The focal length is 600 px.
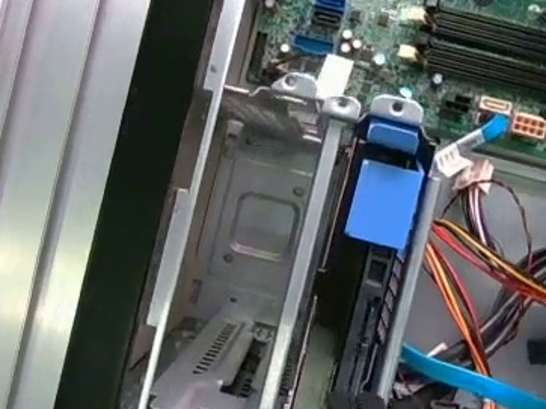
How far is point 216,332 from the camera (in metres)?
0.314

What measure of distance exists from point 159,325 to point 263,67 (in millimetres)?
186

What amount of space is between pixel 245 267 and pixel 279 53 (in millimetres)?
126

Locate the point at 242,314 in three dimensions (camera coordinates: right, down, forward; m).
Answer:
(-0.018, 0.065, 0.357)

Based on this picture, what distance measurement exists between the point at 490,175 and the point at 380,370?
174 millimetres

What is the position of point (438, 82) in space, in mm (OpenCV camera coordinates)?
(91, -67, 319)

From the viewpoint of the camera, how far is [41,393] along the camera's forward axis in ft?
1.247

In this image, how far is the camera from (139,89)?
0.608 feet

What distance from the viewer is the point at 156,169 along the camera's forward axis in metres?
0.186

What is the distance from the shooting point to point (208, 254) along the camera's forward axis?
35.9cm

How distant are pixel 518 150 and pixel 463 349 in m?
0.121

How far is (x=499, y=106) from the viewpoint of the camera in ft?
1.046

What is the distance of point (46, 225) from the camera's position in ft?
1.228

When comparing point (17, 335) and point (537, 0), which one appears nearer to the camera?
point (537, 0)

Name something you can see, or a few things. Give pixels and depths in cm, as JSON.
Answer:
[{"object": "table", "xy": [21, 198], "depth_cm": 37.5}]

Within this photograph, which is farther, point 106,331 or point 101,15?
point 101,15

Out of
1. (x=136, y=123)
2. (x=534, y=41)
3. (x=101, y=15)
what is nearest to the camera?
(x=136, y=123)

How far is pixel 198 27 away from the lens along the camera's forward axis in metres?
0.183
